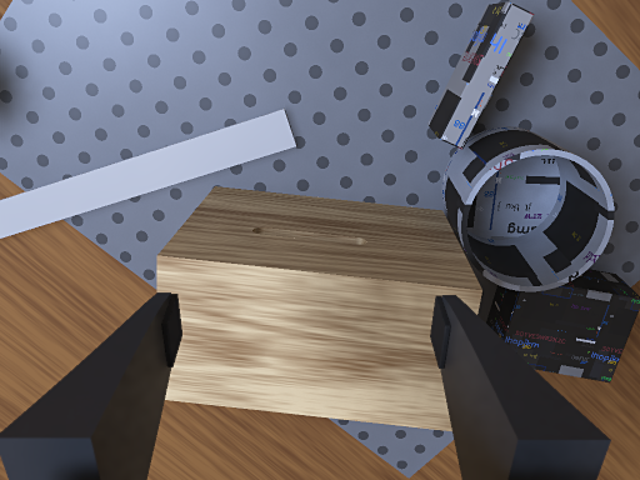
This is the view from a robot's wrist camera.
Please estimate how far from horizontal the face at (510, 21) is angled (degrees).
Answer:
Roughly 0 degrees
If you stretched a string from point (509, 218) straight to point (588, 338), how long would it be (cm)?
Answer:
Roughly 8.1 cm
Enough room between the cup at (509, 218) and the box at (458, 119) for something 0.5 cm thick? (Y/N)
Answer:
Y
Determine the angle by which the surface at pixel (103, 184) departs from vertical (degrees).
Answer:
Roughly 90 degrees
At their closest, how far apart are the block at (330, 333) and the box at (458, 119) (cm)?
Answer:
Roughly 4.6 cm
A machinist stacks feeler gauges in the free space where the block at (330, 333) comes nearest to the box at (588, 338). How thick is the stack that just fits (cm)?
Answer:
Roughly 3.9 cm
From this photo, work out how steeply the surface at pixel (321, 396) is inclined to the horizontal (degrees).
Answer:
Roughly 0 degrees
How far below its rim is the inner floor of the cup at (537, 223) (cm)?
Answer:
Roughly 6.6 cm
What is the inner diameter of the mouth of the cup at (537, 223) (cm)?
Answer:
Roughly 6.6 cm
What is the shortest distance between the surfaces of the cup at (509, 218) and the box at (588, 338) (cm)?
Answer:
Roughly 0.8 cm
